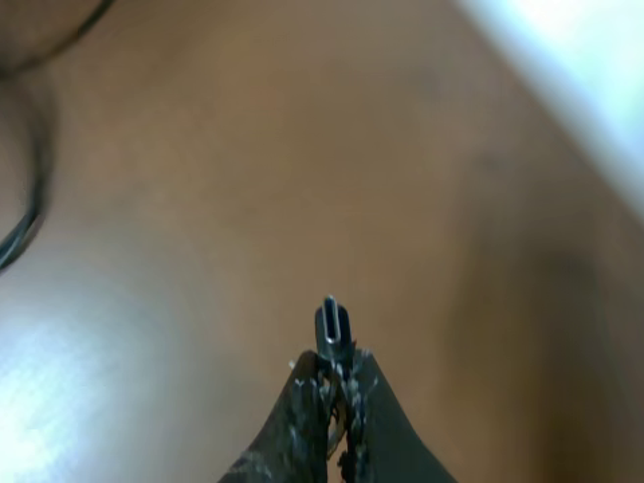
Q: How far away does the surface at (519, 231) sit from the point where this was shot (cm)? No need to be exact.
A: 37 cm.
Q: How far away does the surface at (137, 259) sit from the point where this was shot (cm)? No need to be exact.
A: 32 cm.
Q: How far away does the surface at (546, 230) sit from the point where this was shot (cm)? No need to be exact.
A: 37 cm.
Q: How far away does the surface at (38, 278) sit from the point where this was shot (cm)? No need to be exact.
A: 31 cm.
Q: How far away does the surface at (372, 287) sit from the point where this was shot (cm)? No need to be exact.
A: 34 cm.
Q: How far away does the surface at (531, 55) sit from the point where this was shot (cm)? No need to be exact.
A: 38 cm.
